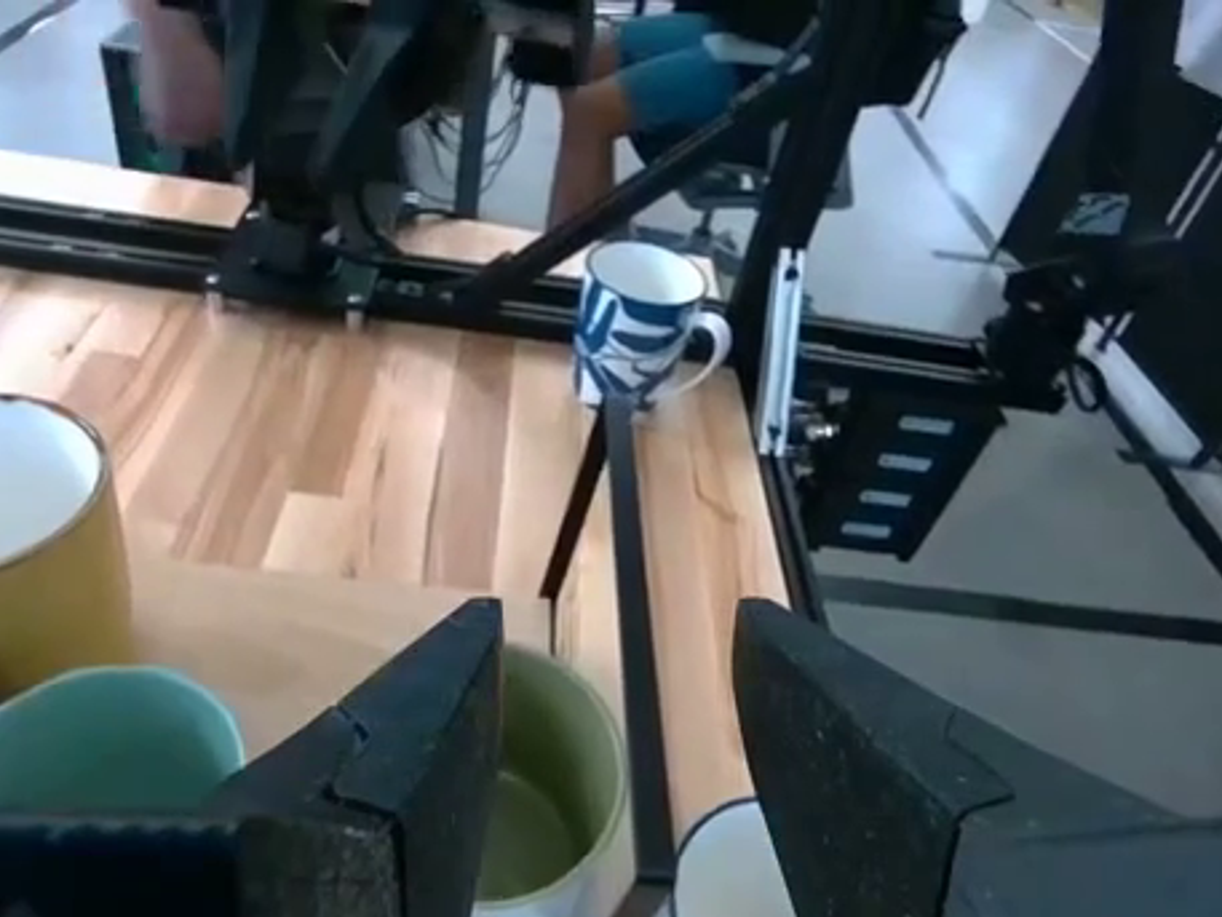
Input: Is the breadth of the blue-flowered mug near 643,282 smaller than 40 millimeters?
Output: no
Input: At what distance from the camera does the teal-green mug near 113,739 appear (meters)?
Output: 0.289 meters
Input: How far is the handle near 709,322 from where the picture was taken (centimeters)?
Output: 58.6 centimeters
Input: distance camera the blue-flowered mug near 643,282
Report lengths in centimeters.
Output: 58.7 centimeters
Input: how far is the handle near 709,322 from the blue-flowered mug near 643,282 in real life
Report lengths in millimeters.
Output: 53 millimeters
